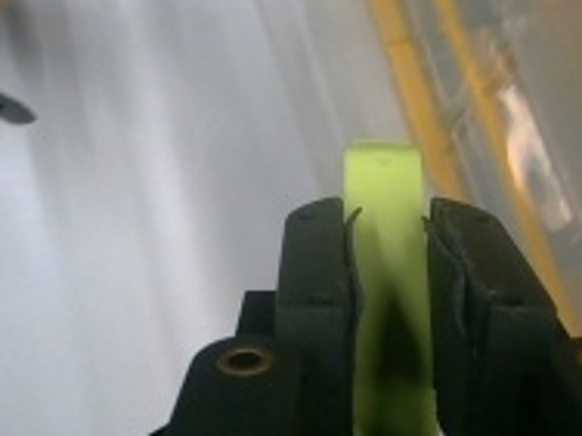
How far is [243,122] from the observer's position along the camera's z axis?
0.443m

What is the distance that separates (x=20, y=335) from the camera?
16.55 inches

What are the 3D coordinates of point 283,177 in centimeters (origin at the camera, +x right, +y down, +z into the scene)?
(-0.4, -2.6, 43.6)

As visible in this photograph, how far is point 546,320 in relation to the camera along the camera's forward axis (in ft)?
0.242

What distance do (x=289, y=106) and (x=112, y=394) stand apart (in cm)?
21.3

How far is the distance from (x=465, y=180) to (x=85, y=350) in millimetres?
250

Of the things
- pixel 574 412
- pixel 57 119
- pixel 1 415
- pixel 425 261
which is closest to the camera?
pixel 574 412

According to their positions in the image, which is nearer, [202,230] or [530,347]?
[530,347]

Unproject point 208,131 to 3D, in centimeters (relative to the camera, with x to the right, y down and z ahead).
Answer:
(-5.2, -5.6, 44.2)

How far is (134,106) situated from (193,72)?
0.145 feet

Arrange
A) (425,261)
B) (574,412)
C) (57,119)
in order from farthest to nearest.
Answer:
(57,119)
(425,261)
(574,412)

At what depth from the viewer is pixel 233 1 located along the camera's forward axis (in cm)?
45.8

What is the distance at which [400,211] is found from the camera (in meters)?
0.093

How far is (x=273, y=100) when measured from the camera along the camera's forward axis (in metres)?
0.447

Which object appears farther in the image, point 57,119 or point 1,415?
point 57,119

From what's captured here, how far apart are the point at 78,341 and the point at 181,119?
0.505 ft

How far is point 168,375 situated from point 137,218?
101mm

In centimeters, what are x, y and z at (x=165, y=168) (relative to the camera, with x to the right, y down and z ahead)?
(-7.9, -3.1, 43.8)

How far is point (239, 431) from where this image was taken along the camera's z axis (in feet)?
0.199

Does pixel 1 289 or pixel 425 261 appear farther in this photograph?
pixel 1 289

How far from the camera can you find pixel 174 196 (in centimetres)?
43.5

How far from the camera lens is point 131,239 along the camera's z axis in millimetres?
430

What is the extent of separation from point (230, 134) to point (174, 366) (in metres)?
0.151
